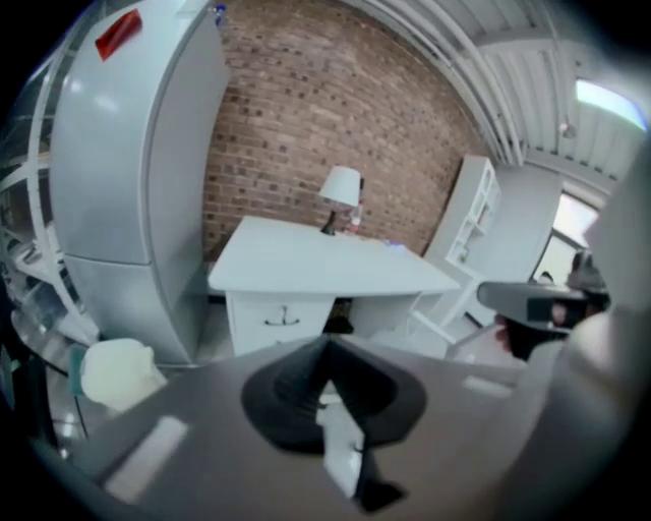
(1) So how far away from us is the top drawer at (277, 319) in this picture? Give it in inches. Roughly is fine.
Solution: Estimated at 18 inches.
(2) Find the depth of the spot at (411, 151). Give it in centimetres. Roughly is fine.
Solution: Close to 98 centimetres.
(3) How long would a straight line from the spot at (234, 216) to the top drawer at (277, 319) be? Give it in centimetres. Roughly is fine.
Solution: They're about 72 centimetres apart.
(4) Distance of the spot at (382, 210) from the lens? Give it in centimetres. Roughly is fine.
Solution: It's roughly 117 centimetres from the lens.
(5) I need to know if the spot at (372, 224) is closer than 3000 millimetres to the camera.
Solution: Yes.
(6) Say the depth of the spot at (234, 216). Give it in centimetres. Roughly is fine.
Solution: Close to 83 centimetres.
